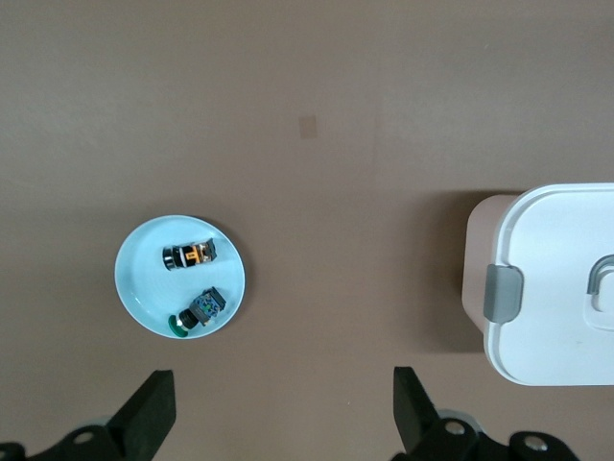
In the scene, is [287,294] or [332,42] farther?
[287,294]

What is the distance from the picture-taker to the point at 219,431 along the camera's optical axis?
599 mm

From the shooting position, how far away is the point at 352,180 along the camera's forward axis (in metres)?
0.525

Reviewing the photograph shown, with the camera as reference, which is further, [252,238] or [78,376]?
[78,376]

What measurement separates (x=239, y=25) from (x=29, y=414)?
2.187ft

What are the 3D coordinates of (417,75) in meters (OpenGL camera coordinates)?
(0.145, 0.215, -0.499)

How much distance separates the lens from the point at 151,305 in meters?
0.549

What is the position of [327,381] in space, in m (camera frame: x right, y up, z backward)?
(0.028, -0.232, -0.586)

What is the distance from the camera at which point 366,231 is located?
1.771 feet

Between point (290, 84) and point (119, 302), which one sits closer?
point (290, 84)

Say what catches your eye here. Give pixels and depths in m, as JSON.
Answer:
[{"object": "orange switch", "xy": [190, 255], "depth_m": 0.505}, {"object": "green-capped switch", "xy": [197, 311], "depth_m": 0.523}, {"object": "white lidded box", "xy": [556, 282], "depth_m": 0.404}, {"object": "light blue plate", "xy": [139, 279], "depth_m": 0.543}]

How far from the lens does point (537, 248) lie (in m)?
0.395

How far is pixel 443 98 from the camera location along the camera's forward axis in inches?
19.91

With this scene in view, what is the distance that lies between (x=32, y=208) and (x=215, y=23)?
14.27 inches

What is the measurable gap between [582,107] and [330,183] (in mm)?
366

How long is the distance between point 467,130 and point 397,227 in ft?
0.541

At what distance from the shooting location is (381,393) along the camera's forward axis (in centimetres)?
59.2

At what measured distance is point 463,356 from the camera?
1.913 feet
